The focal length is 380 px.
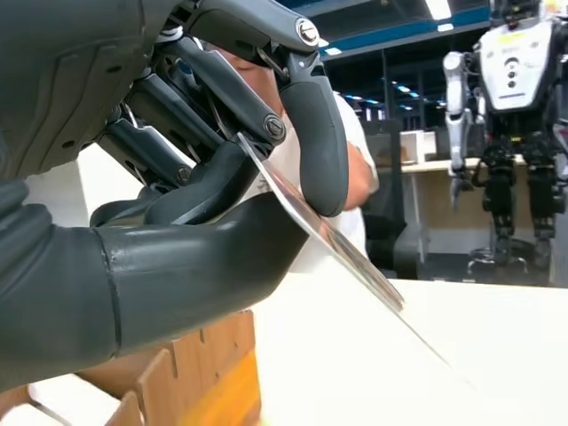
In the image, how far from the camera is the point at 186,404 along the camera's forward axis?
21.9 cm

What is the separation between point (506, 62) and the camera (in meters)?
1.607

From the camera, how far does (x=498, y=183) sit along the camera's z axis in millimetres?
1808

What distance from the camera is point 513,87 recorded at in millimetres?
1609

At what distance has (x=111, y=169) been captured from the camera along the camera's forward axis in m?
0.506

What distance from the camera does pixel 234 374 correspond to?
0.261 metres

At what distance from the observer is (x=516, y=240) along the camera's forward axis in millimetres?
1922

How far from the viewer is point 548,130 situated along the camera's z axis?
1664mm

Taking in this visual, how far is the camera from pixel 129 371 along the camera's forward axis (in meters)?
0.234
